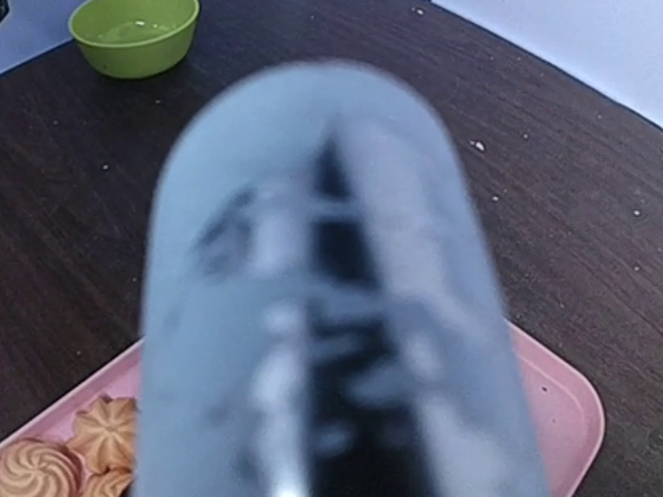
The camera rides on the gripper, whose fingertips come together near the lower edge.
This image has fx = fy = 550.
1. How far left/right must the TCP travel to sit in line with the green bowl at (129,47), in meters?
Left by 0.114 meters.
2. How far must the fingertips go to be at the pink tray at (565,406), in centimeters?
~23.7 centimeters.
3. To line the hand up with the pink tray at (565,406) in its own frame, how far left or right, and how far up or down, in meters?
Right by 0.160 meters; down by 0.125 meters.
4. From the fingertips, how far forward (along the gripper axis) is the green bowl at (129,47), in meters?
~0.355 meters.
